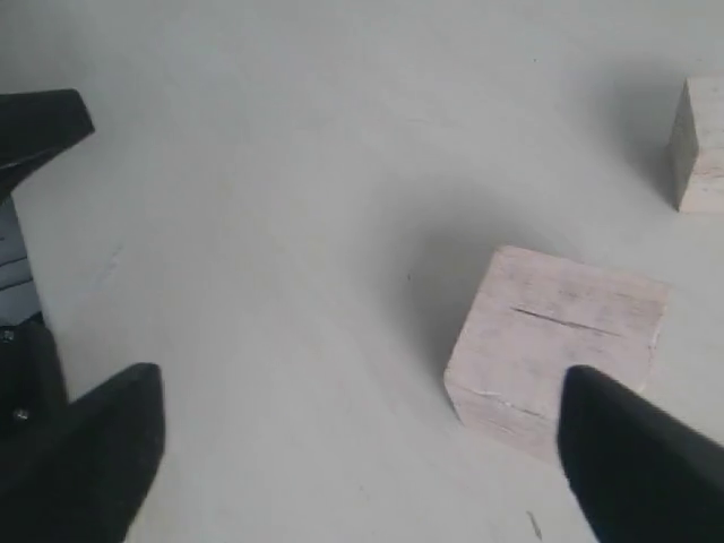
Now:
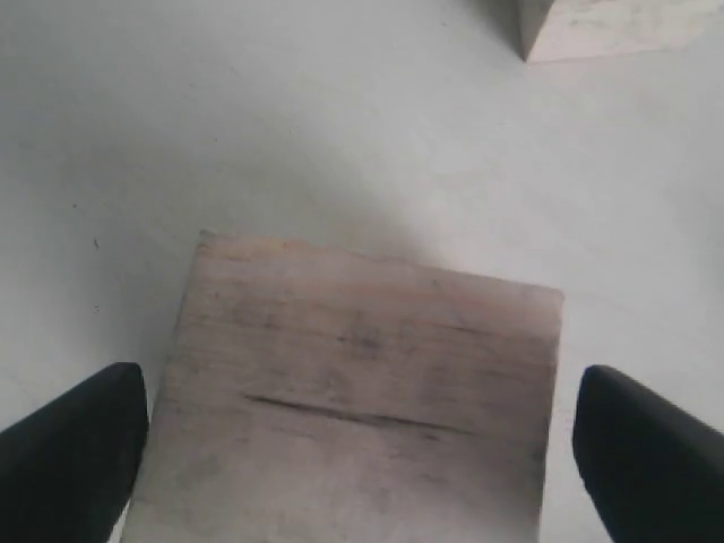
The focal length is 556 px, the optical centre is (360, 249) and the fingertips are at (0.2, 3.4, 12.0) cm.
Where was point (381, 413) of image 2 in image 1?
[575, 322]
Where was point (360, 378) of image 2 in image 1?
[566, 307]
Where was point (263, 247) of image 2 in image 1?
[526, 253]
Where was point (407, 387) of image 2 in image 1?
[589, 314]
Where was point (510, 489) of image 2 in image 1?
[635, 359]
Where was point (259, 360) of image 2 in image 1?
[520, 295]
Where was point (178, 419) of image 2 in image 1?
[480, 313]
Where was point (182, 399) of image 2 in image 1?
[483, 306]
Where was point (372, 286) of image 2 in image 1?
[577, 273]
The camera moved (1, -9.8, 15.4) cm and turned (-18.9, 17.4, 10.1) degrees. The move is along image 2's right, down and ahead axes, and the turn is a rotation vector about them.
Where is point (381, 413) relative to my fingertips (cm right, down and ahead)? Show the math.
In image 1: (575, 322)
Lens distortion: small
Corrected for the turn = (575, 322) rotated by (18.9, -17.4, -10.1) degrees = (391, 115)
Disparity in y = 115 − 413 = -298 px
Pixels from centre = 115 − 249 = -134 px
Depth = (focal length × move down − pixels from centre × move ahead) / disparity = (556 × (-9.8) − (-134) × 15.4) / (-298) = (-5448.8 − (-2063.6)) / (-298) = -3385.2 / (-298) = 11.4 cm
Right of the camera = (x − centre x) × depth / focal length = (381 − 360) × 11.4 / 556 = 0.4 cm
Down from the camera = (y − centre y) × depth / focal length = (413 − 249) × 11.4 / 556 = 3.4 cm
Offset = (right, down, depth) − fingertips = (0.4, 3.4, 11.4) − (0.2, 3.4, 12.0) = (0.2, 0.0, -0.6) cm
Would closing now pinch that exact spot? yes
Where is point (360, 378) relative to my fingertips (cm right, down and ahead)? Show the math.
In image 1: (566, 307)
Lens distortion: small
Corrected for the turn = (566, 307) rotated by (18.9, -17.4, -10.1) degrees = (382, 101)
Disparity in y = 101 − 378 = -277 px
Pixels from centre = 101 − 249 = -148 px
Depth = (focal length × move down − pixels from centre × move ahead) / disparity = (556 × (-9.8) − (-148) × 15.4) / (-277) = (-5448.8 − (-2279.2)) / (-277) = -3169.6 / (-277) = 11.4 cm
Right of the camera = (x − centre x) × depth / focal length = (360 − 360) × 11.4 / 556 = 0.0 cm
Down from the camera = (y − centre y) × depth / focal length = (378 − 249) × 11.4 / 556 = 2.6 cm
Offset = (right, down, depth) − fingertips = (0.0, 2.6, 11.4) − (0.2, 3.4, 12.0) = (-0.2, -0.8, -0.6) cm
Would closing now pinch that exact spot? yes
